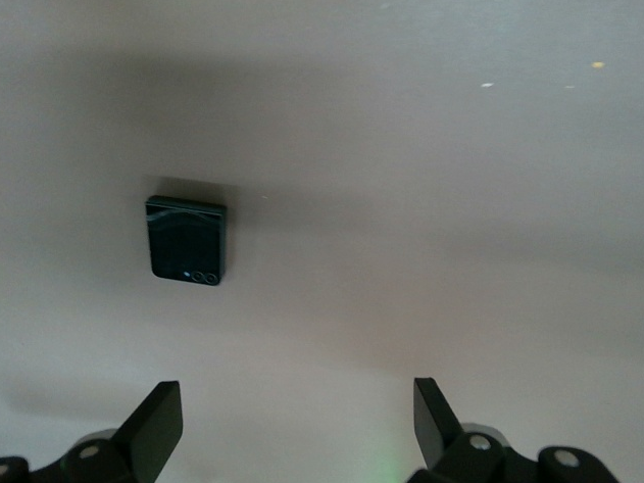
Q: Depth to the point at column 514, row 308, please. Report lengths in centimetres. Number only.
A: 39.6
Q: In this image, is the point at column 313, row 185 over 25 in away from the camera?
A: Nope
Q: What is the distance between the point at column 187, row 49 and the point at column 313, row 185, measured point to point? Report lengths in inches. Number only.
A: 5.8
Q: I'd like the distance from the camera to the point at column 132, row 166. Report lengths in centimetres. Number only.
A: 35.8
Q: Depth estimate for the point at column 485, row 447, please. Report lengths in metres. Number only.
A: 0.100
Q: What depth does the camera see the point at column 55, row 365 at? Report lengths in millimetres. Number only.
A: 482
